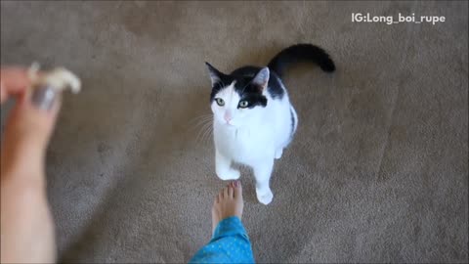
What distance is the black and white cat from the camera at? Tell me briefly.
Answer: It's roughly 1.18 m from the lens.
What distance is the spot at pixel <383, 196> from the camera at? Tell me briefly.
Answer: It's roughly 1.40 m from the lens.
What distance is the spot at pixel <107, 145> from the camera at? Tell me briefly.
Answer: It's roughly 1.50 m from the lens.
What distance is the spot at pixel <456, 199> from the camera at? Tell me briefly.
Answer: It's roughly 1.37 m from the lens.
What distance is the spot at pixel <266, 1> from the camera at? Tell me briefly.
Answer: It's roughly 1.62 m from the lens.
